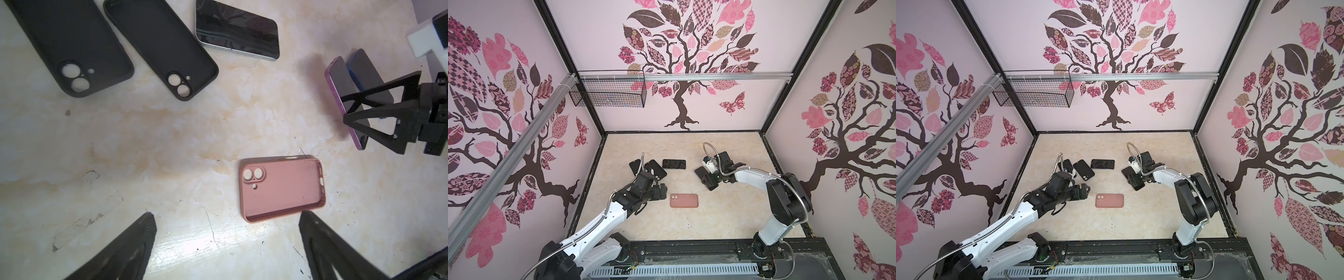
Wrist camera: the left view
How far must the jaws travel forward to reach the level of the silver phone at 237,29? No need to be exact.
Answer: 23 centimetres
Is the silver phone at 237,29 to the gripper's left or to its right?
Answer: right
